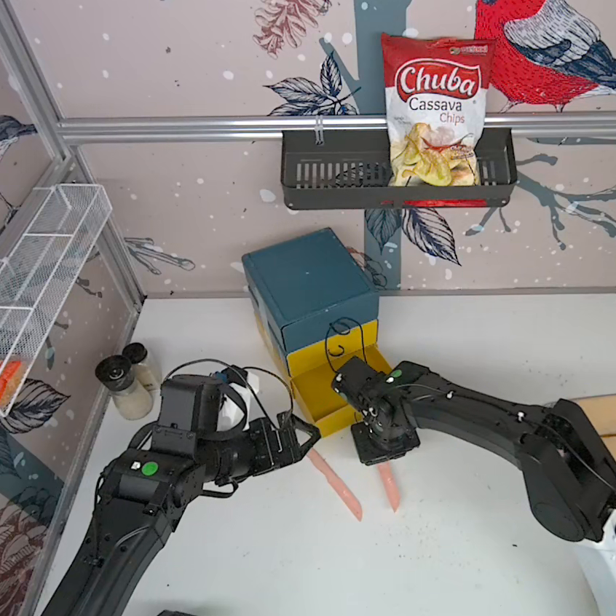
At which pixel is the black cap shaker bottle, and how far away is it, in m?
(116, 372), 0.949 m
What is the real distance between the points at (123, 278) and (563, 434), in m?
1.013
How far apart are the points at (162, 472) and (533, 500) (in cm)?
38.6
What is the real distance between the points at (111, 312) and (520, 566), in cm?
98.4
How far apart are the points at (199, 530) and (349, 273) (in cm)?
52.3
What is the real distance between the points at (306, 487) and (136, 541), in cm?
46.9
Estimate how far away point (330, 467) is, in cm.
95.2
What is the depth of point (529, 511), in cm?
58.9
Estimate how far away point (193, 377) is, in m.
0.621
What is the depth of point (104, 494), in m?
0.504
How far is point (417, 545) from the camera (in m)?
0.867
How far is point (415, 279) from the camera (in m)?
1.260
